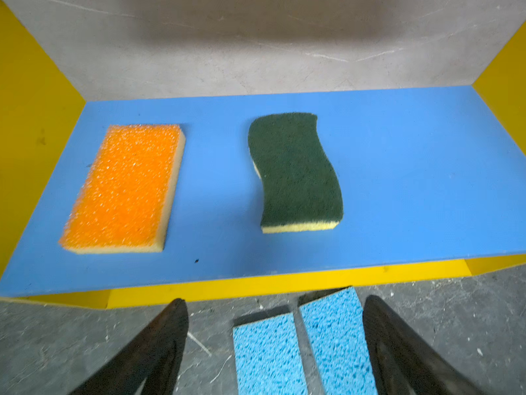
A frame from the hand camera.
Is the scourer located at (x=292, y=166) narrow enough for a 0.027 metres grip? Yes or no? No.
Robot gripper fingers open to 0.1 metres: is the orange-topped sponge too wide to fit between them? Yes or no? No.
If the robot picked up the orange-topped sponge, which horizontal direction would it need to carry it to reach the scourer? right
